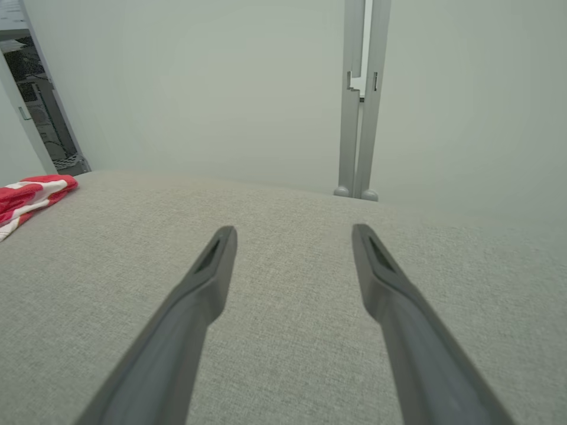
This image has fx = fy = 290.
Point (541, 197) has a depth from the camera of 57.0 cm.
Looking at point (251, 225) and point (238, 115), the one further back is point (238, 115).
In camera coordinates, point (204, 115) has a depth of 78.5 cm.
